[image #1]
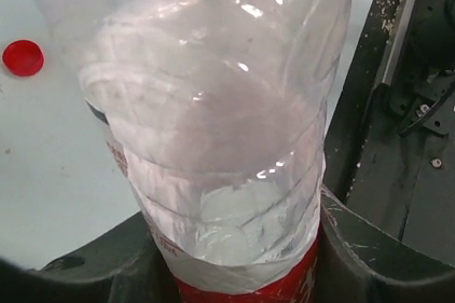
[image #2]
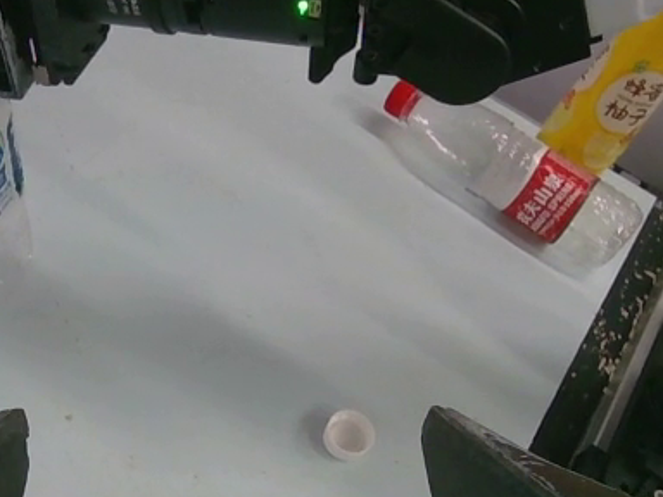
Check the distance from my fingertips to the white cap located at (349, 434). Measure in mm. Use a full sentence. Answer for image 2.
Distance from the claw tips to the white cap located at (349, 434) is estimated at 304 mm.
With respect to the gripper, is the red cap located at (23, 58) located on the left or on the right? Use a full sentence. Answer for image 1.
Measured against the claw, the red cap located at (23, 58) lies left.
